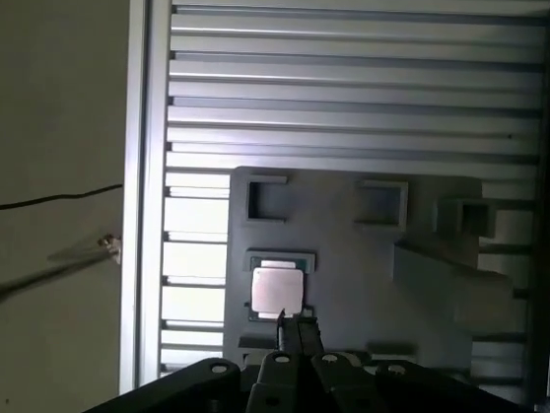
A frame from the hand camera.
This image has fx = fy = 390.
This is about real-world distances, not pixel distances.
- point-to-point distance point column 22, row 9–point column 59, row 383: 44.6 inches
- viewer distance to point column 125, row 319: 13.5 inches
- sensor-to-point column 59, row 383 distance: 45.8 inches
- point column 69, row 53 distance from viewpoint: 44.8 inches
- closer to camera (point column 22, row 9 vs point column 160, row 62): point column 160, row 62
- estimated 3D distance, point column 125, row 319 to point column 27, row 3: 48.0 inches
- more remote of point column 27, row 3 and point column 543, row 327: point column 27, row 3
